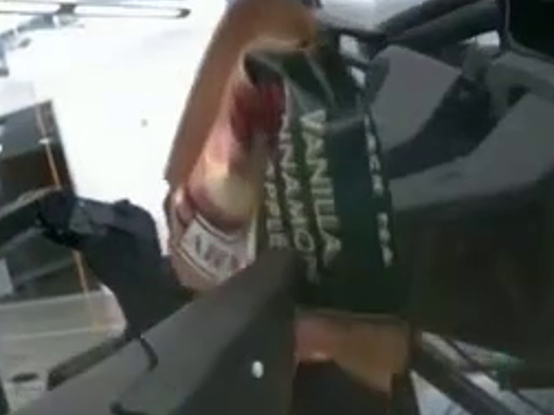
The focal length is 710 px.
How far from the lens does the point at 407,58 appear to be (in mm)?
182

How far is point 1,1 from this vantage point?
4.361 m

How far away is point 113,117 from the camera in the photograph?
4718mm

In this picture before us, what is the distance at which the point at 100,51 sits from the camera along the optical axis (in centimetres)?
469.5

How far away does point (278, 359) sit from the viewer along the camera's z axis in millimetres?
90

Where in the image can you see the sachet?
(273,135)

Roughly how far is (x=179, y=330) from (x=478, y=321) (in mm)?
94

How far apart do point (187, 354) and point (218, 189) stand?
62mm

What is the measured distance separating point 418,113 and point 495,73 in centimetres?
3.5

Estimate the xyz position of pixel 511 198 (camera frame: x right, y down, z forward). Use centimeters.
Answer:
(4.8, -0.2, 14.2)

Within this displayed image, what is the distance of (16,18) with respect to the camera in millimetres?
4434

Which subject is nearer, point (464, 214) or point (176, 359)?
point (176, 359)

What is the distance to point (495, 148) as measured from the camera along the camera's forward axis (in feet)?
0.489

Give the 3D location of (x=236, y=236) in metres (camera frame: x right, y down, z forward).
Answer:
(-0.007, 0.005, 0.130)

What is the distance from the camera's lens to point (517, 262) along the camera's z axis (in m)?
0.151

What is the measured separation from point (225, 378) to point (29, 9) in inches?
188.10

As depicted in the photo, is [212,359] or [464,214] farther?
[464,214]
